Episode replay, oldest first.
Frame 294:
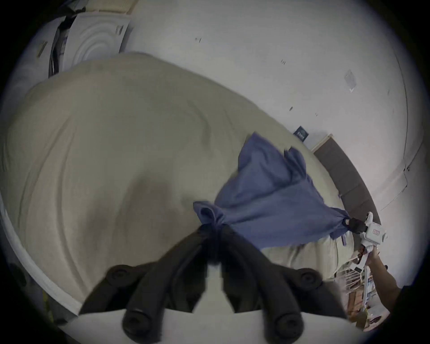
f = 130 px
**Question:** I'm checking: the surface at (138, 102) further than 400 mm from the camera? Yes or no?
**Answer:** No.

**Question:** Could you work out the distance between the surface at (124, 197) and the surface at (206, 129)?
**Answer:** 223 mm.

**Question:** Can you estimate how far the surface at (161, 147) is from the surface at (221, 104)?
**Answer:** 369 mm.

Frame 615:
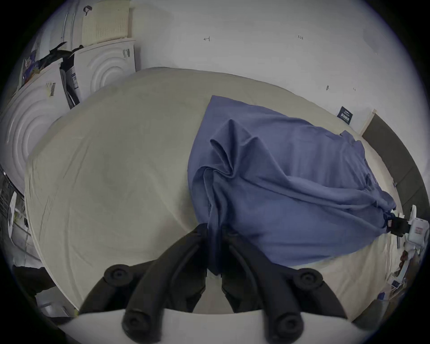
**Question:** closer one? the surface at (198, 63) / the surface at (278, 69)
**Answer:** The surface at (278, 69).

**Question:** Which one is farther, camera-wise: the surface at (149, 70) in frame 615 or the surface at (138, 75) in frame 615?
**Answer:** The surface at (149, 70) in frame 615.

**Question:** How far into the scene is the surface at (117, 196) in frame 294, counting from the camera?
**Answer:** 122 mm.

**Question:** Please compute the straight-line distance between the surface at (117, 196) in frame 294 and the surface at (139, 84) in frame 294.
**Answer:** 351 mm.

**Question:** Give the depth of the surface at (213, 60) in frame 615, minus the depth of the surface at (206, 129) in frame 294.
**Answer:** 412 mm.

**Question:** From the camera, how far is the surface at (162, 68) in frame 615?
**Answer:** 678 mm.

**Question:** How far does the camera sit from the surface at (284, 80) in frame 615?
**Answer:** 678 mm.

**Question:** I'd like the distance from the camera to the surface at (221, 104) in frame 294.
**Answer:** 458 mm.

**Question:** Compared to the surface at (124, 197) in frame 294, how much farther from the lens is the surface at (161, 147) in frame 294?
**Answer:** 67 mm.

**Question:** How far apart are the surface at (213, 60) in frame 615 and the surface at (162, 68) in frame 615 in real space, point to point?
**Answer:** 375 mm.

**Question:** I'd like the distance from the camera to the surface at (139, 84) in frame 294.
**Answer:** 277 mm.

